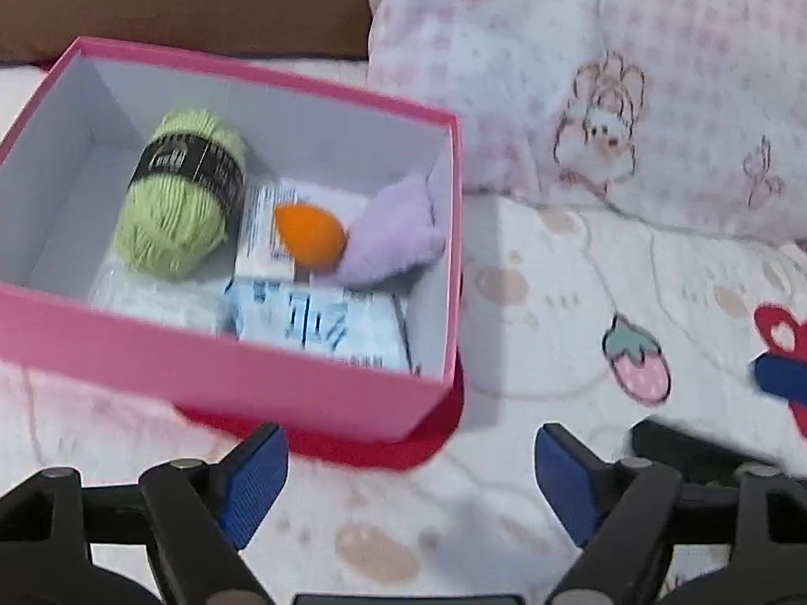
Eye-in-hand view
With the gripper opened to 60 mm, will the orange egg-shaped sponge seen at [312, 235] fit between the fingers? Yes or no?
yes
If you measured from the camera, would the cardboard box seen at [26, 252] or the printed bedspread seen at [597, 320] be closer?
the cardboard box
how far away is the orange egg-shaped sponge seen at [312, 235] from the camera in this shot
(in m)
0.389 m
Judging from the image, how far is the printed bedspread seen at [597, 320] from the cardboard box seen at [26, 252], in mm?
449 mm
